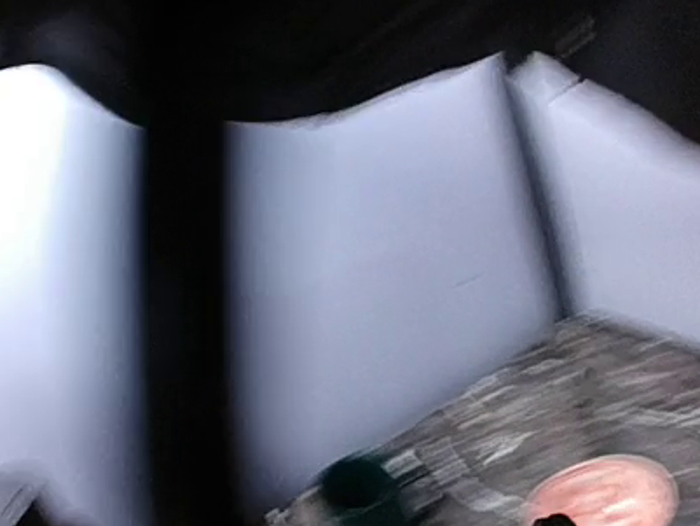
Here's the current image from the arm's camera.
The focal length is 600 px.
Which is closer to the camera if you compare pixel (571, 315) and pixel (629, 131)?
pixel (629, 131)

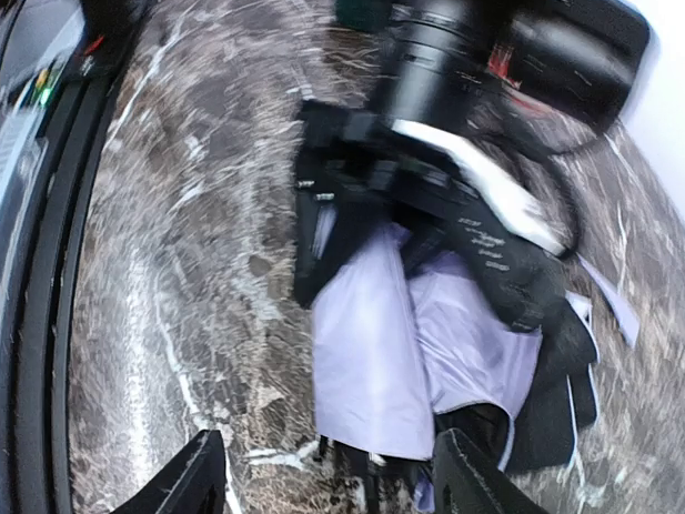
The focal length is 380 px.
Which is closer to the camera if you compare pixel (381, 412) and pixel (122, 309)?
pixel (381, 412)

